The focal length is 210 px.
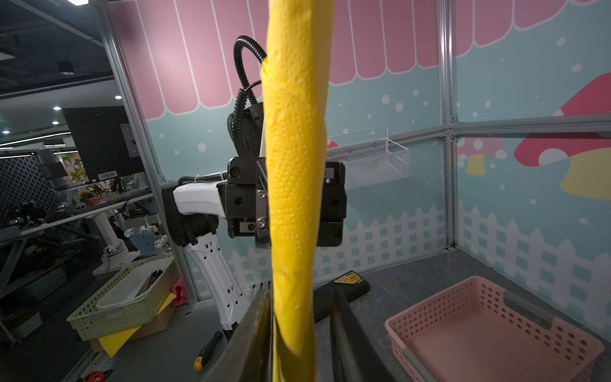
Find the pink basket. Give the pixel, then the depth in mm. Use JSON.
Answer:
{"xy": [495, 330], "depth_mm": 493}

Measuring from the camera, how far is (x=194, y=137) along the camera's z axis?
70.5 cm

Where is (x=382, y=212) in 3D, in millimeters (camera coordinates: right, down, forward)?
(318, 106, 824)

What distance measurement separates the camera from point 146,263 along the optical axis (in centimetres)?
87.8

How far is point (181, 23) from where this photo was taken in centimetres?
63.6

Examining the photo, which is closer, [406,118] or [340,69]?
[340,69]

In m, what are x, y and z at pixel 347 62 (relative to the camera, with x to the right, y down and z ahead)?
(0.155, -0.373, 0.708)

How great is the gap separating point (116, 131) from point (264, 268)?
27.33 inches

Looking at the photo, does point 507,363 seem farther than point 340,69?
No

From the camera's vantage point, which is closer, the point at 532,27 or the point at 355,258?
the point at 532,27

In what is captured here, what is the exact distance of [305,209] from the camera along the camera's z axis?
63 millimetres

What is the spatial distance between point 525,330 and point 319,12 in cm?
71.6

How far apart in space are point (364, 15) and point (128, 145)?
3.000 feet

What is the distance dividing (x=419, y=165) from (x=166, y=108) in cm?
89.6

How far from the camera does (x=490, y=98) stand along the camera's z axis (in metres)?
0.625

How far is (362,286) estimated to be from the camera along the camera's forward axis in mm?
676

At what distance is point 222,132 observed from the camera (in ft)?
2.334

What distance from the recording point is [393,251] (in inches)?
33.81
